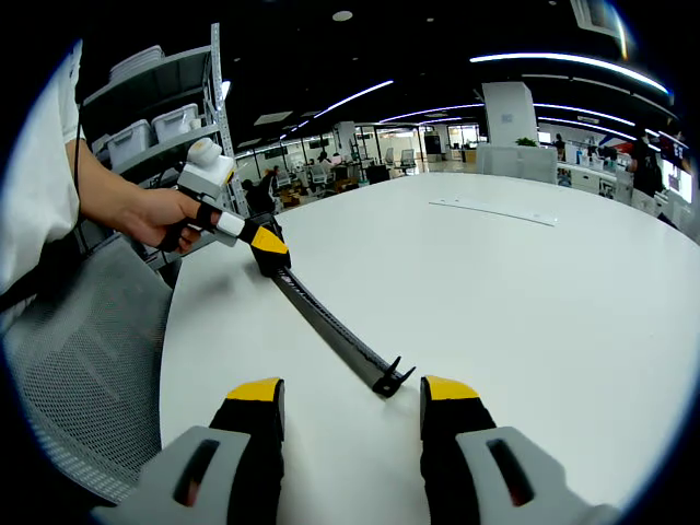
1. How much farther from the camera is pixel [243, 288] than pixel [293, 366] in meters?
Approx. 0.137 m
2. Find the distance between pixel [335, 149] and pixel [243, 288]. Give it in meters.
Approx. 5.897 m
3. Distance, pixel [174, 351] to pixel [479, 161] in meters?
Approx. 1.286 m
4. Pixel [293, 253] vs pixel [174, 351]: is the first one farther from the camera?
Yes
